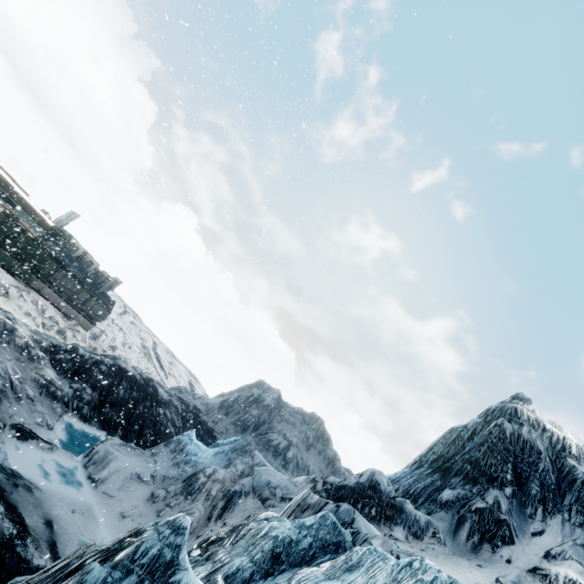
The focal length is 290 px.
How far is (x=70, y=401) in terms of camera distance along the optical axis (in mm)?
14039

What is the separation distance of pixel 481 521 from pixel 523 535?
189cm

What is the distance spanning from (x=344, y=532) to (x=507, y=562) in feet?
39.6

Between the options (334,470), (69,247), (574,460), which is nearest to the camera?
(574,460)

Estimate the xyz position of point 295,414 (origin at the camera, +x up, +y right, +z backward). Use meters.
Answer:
(-15.83, 0.41, -37.66)

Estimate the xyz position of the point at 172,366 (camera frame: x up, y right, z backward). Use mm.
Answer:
(-13960, -22525, -54812)

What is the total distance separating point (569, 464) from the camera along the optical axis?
17281 mm

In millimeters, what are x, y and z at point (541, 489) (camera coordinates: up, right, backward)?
(-10640, 13441, -15727)

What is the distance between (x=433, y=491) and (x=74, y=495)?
55.9 ft

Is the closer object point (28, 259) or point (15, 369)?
point (15, 369)

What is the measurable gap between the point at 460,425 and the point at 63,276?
3334 cm

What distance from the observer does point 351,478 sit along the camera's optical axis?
1362 cm

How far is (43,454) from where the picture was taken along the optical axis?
9742 mm

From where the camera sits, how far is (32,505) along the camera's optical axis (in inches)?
280

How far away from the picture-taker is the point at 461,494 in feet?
51.1

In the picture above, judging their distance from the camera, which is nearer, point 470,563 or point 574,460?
point 470,563

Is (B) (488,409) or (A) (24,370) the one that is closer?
(A) (24,370)

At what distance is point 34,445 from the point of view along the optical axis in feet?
31.3

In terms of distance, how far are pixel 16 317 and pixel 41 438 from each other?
13.0 m

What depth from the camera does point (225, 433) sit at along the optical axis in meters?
32.2

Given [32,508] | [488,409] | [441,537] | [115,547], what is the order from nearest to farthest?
[115,547]
[32,508]
[441,537]
[488,409]

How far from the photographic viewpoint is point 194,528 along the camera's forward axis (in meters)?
10.3

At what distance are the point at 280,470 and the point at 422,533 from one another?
1724 cm
